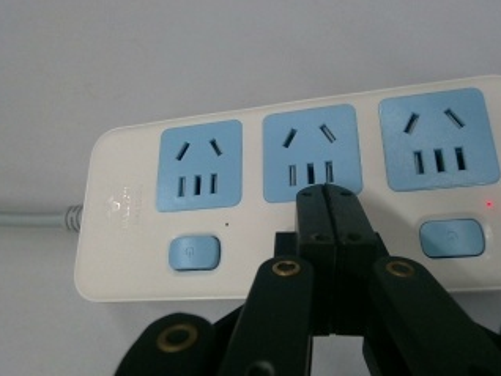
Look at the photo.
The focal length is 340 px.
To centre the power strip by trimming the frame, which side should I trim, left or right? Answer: left
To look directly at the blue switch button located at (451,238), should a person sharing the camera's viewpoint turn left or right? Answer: right
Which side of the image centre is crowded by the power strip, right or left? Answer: right
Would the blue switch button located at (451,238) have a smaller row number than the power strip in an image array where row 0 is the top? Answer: no
